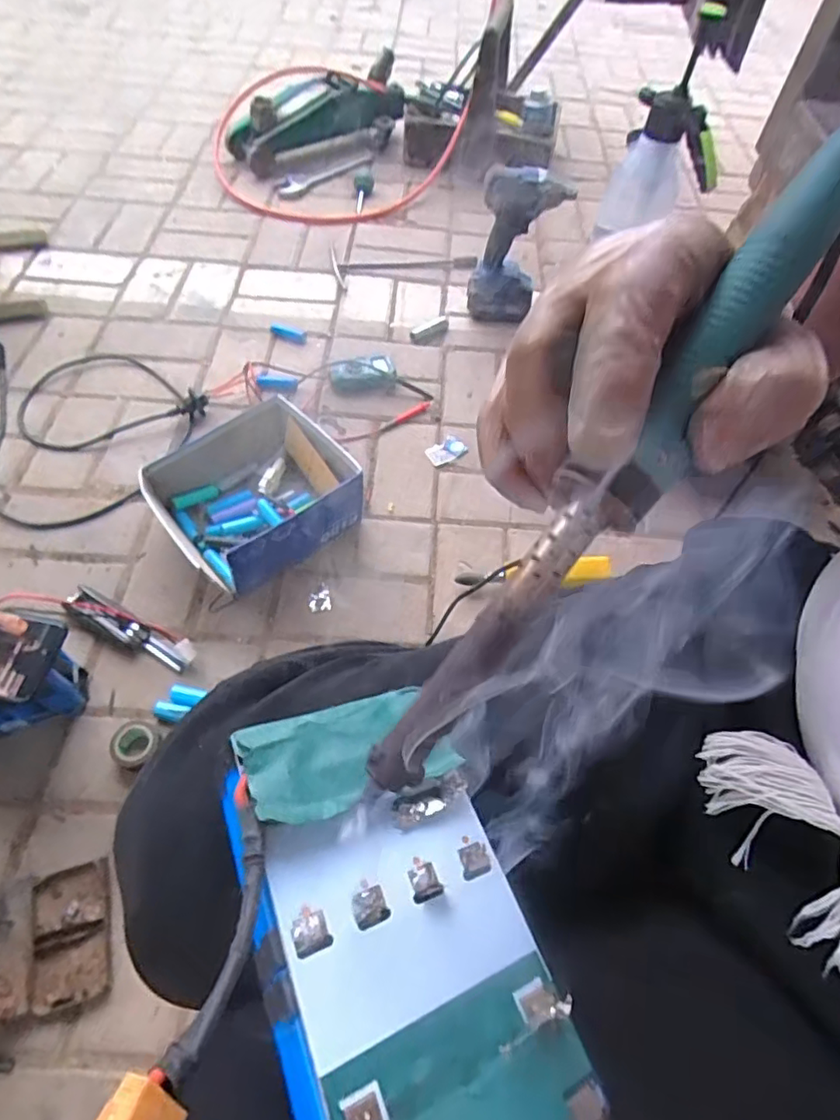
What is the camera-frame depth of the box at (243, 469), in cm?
77.8
